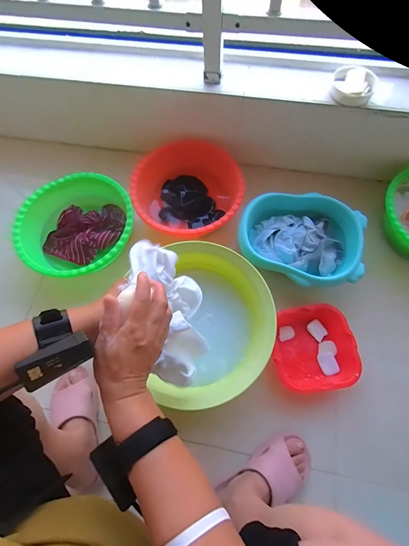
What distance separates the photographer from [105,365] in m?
0.30

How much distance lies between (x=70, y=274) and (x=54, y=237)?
6.86 inches

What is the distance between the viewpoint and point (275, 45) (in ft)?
2.31

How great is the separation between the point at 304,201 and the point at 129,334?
22.84 inches

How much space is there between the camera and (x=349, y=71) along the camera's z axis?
2.104 feet

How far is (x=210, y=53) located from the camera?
0.62 m

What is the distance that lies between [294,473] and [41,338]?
542mm

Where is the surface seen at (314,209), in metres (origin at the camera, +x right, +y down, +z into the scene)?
(0.293, -0.169, 0.709)

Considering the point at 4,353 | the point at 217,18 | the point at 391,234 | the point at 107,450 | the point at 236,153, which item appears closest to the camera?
the point at 4,353

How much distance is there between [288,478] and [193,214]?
26.31 inches

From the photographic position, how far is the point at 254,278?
60.4cm

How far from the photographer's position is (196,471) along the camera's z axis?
26.4cm

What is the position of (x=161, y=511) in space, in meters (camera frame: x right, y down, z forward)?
(-0.038, 0.214, 0.238)

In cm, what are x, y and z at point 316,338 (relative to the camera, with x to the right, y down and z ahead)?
(27.7, 16.1, 65.8)

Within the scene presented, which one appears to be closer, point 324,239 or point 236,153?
point 324,239

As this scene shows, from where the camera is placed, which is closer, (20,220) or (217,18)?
(217,18)

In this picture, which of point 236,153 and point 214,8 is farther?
point 236,153

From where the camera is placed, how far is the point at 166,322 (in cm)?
35.5

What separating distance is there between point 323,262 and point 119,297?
0.54 metres

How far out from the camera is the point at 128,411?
28.3 centimetres

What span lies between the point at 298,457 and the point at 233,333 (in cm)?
28.1

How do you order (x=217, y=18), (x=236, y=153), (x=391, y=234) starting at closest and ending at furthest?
(x=217, y=18), (x=391, y=234), (x=236, y=153)

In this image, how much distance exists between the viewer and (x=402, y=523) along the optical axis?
0.69 m
